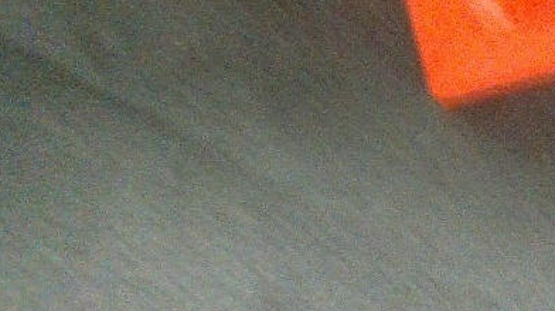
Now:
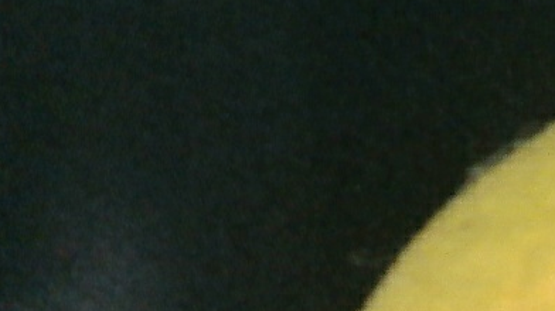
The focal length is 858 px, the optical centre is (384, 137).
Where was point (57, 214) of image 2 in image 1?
out of view
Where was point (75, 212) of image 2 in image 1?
out of view
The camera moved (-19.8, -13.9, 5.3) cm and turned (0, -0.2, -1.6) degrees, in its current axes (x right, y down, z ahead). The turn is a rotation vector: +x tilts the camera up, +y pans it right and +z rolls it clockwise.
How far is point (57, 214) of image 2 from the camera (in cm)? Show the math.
Match in image 1: out of view, so can't triangulate
Depth ≈ 10.3 cm
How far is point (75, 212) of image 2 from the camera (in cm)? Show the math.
Match in image 1: out of view, so can't triangulate
Depth ≈ 10.3 cm
